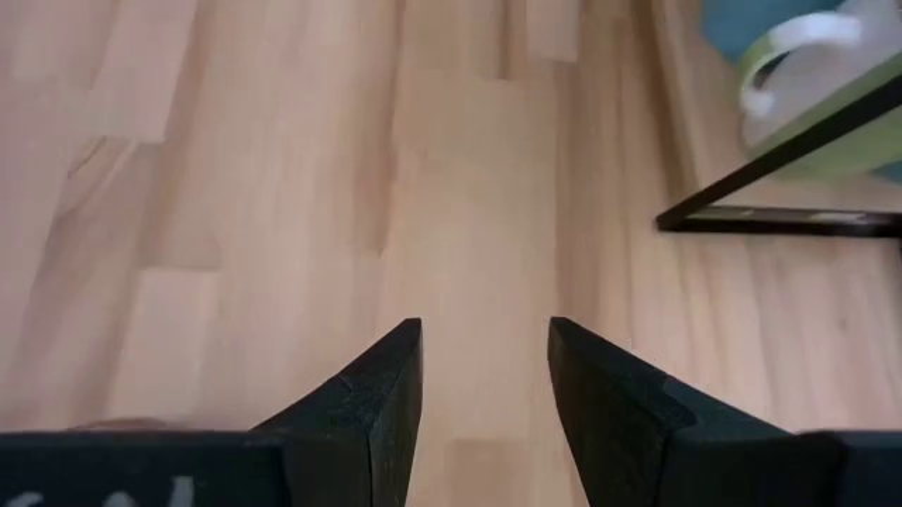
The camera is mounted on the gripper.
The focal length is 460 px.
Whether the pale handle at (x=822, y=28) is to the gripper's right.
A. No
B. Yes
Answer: B. Yes
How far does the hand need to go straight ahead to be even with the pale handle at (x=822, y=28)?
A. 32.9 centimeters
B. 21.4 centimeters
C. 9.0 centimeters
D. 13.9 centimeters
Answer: D. 13.9 centimeters
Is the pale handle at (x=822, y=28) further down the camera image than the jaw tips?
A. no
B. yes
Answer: A. no
